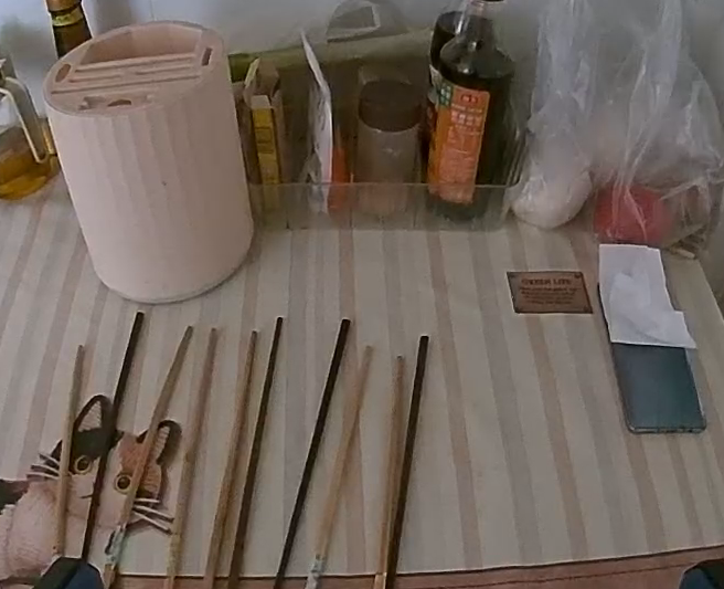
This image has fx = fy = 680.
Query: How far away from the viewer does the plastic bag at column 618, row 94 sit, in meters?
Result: 0.545
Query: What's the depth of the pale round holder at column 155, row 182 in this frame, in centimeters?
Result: 49.6
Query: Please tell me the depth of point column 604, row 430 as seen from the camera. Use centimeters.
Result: 51.4
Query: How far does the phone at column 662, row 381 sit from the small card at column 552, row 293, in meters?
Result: 0.131
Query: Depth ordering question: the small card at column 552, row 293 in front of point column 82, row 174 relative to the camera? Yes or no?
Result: no
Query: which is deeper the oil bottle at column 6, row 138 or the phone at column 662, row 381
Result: oil bottle
